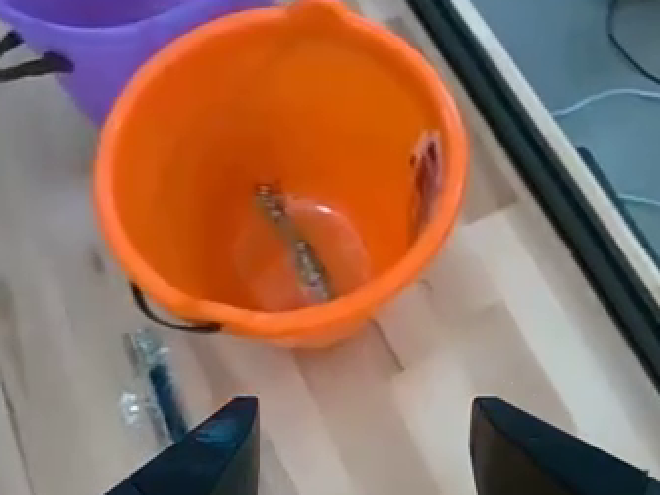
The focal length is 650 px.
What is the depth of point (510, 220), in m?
0.413
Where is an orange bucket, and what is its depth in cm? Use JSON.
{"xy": [284, 169], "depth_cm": 39.0}
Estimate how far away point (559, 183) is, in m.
0.407
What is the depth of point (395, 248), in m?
0.379
